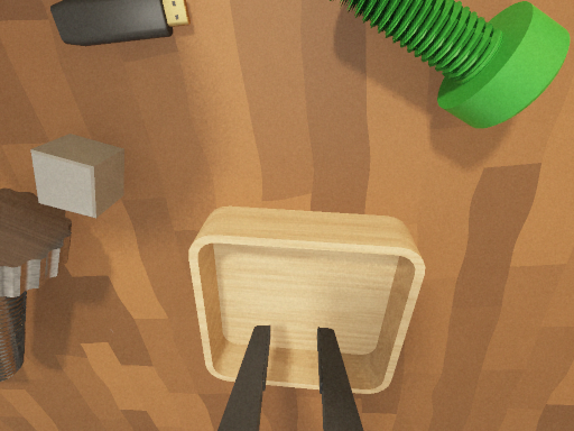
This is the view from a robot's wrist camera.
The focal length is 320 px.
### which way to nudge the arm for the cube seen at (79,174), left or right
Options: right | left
left

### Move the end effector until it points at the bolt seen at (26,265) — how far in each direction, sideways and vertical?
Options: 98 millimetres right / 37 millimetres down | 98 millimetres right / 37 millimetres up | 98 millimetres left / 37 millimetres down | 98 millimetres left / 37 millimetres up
98 millimetres left / 37 millimetres up

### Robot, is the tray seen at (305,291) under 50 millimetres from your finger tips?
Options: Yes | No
Yes

